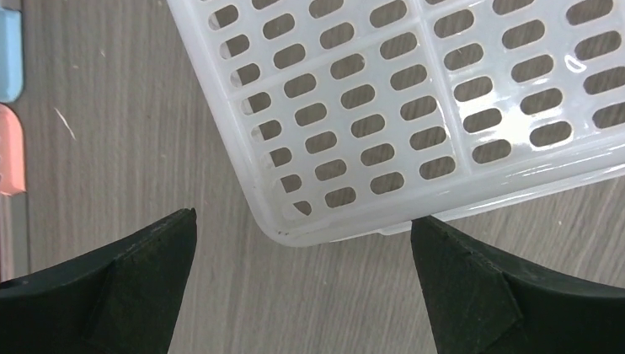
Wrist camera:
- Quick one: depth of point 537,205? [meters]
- It's 0.202 meters away.
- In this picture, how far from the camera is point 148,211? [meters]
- 0.259 meters, roughly.
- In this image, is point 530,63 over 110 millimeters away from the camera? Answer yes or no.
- Yes.
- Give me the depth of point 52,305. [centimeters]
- Looks like 6.5 centimeters.
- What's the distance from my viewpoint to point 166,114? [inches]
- It's 9.3 inches away.
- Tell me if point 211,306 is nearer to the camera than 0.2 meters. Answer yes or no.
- No.
